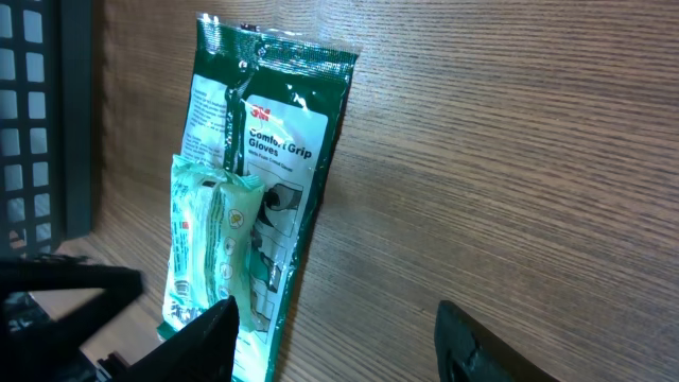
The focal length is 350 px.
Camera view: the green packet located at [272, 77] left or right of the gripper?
Left
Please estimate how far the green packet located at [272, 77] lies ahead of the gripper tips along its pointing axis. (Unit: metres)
0.166 m
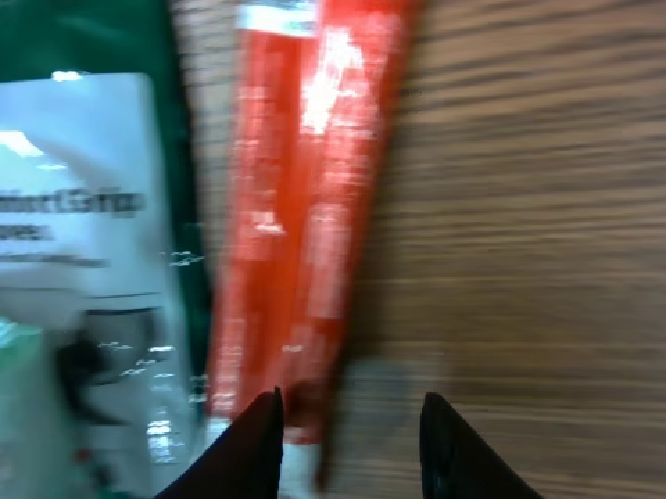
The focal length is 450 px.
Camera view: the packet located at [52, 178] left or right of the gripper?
Left
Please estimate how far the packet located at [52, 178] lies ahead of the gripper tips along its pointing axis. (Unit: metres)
0.025 m
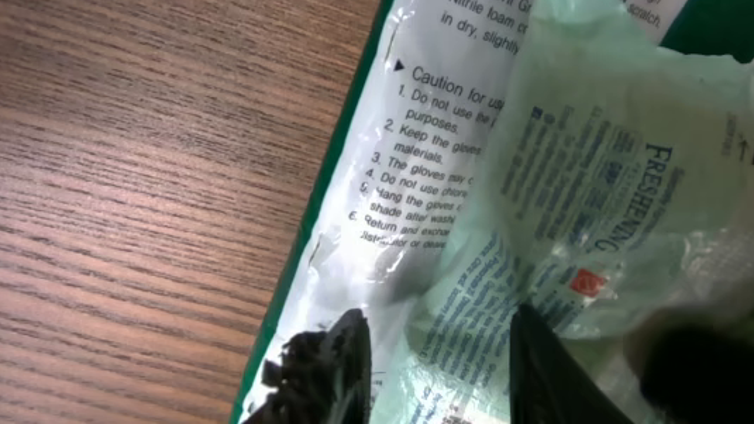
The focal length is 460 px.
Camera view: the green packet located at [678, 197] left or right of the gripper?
Right
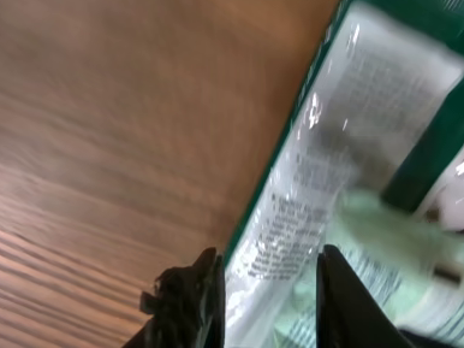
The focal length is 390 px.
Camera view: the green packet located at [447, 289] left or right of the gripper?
Right
